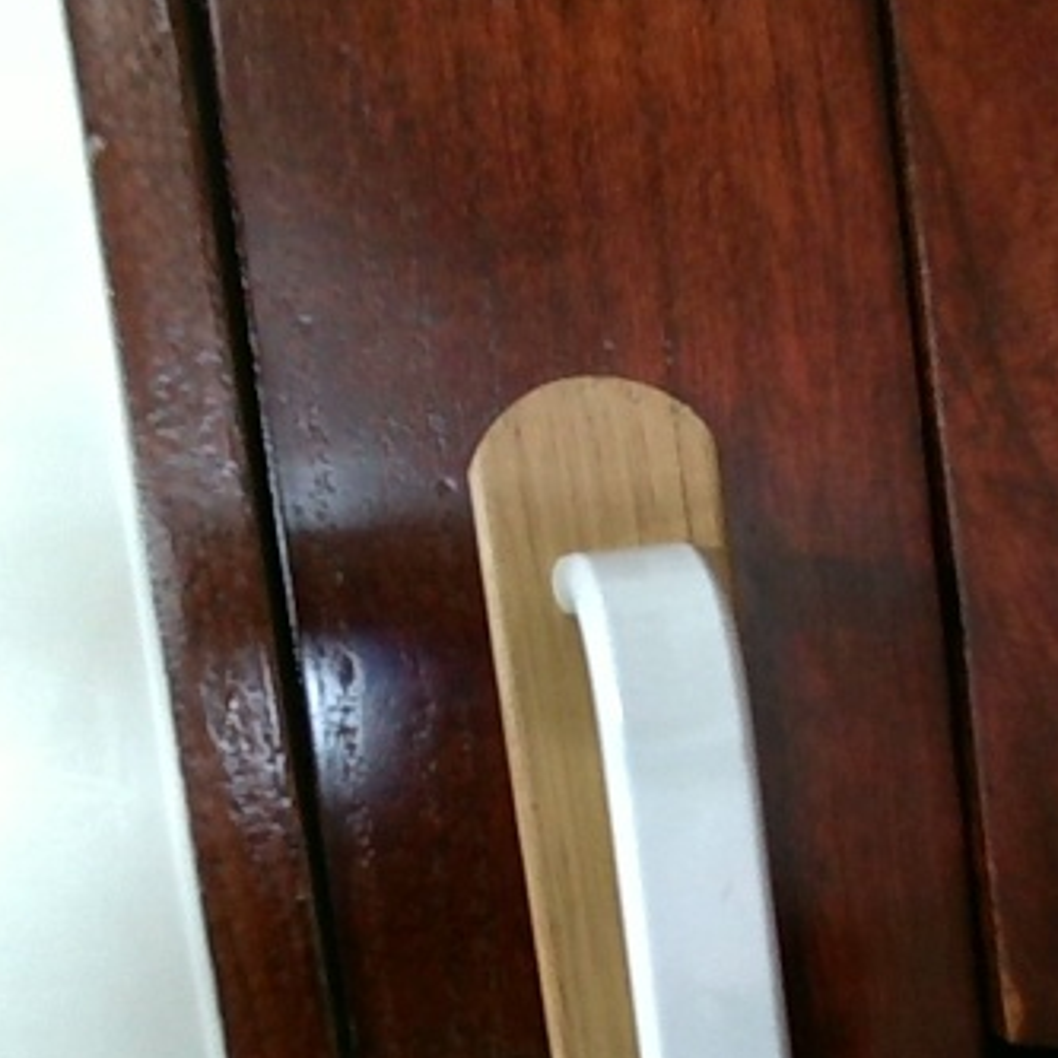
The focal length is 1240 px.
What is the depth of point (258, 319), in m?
0.141
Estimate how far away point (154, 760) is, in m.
0.144
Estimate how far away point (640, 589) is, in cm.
12.3
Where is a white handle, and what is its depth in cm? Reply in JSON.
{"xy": [646, 605], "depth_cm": 12.2}
